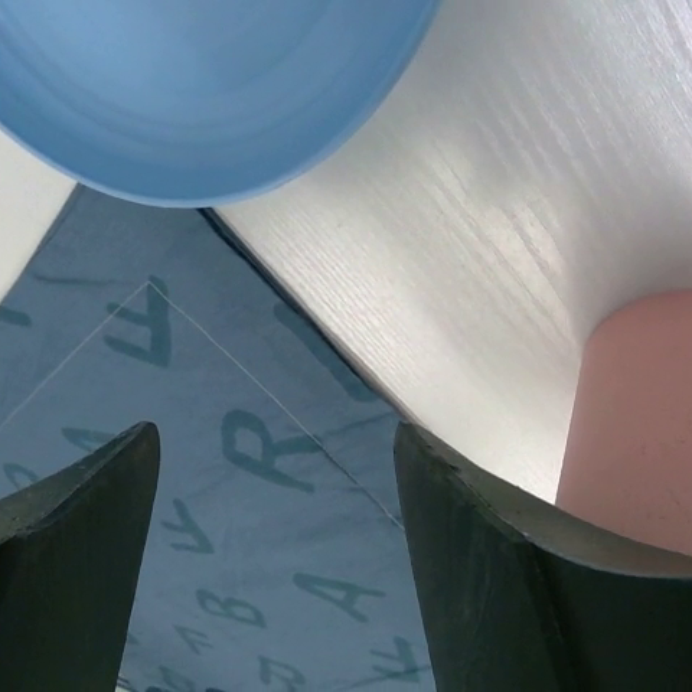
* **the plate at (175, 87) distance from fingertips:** 0.13 metres.
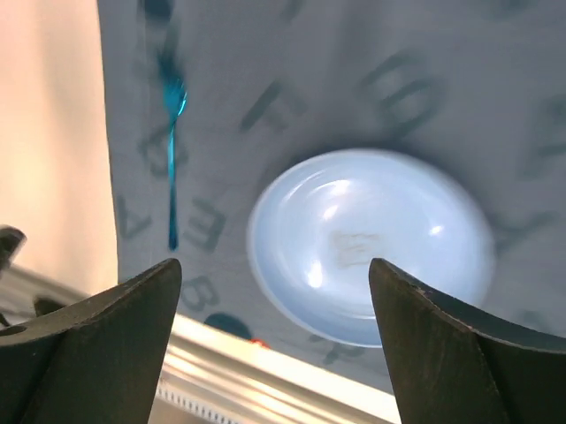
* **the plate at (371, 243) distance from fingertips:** 0.18 metres.
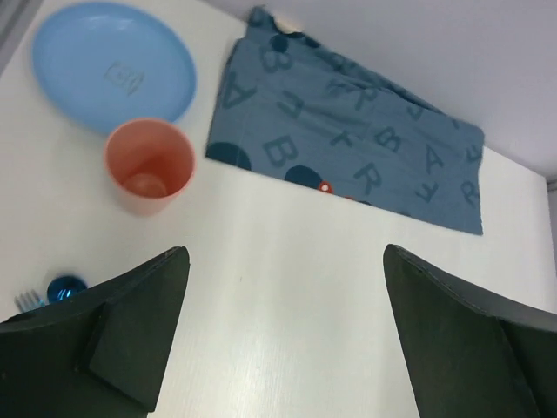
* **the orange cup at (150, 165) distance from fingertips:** 0.34 metres.
